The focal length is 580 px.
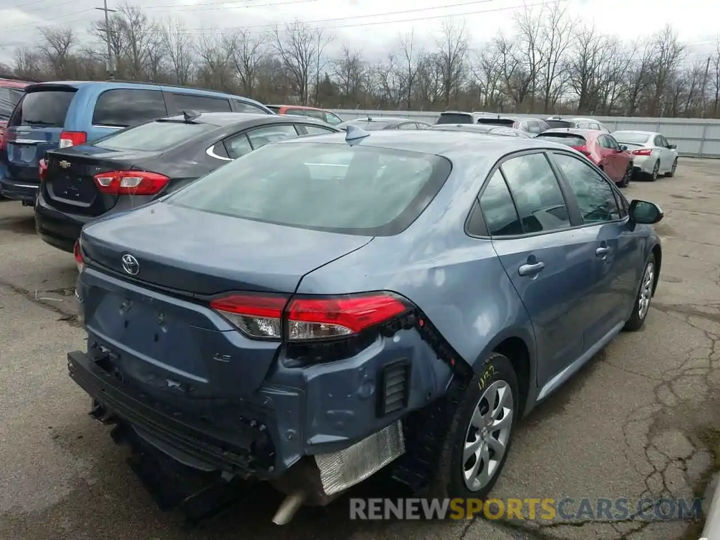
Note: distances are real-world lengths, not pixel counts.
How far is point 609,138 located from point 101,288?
15.2m

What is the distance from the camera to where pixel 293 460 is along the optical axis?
6.48 feet

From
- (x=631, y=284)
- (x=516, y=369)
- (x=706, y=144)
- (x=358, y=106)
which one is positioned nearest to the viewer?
(x=516, y=369)

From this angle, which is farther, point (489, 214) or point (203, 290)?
point (489, 214)

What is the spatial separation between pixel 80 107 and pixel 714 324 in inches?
287

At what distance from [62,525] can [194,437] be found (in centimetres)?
93

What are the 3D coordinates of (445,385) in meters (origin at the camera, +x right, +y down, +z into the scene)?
(0.34, 0.46, 2.30)

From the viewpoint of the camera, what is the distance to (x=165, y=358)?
220 centimetres

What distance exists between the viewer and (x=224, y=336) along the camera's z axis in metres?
2.01

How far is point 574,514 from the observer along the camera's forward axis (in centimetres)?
271

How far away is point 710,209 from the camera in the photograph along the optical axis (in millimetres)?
12656

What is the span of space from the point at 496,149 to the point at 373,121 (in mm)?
12072

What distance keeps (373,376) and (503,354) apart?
100cm

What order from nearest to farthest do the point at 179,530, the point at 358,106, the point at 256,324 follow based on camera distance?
the point at 256,324 < the point at 179,530 < the point at 358,106

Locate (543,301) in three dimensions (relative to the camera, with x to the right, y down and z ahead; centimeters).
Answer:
(92, 16, 291)

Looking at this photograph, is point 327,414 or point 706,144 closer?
point 327,414

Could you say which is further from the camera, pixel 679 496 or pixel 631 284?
pixel 631 284

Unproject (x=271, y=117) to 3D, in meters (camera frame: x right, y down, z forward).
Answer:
(-0.95, -1.63, 6.20)

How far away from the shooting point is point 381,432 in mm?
2191

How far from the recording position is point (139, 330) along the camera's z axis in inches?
90.5

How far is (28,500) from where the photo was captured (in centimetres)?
261

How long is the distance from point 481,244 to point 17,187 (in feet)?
22.3

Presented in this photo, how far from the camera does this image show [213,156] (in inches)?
215
